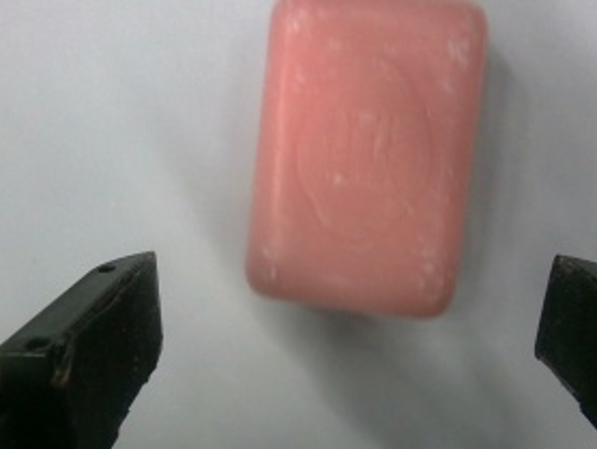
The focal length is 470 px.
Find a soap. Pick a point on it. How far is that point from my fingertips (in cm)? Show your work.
Where the fingertips would meet: pixel (338, 284), depth ≈ 11.2 cm
Soap: pixel (374, 76), depth ≈ 10.7 cm
Ahead = object depth - fingertip depth = 10.7 - 11.2 = -0.5 cm
Right of the fingertips ≈ 0.8 cm
Down from the fingertips ≈ -4.8 cm
Total distance = sqrt(ahead^2 + right^2 + down^2) = sqrt((-0.5)^2 + 0.8^2 + (-4.8)^2) = 4.9 cm
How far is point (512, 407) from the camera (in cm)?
14.3
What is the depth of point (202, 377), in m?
0.150
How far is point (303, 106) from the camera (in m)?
0.110
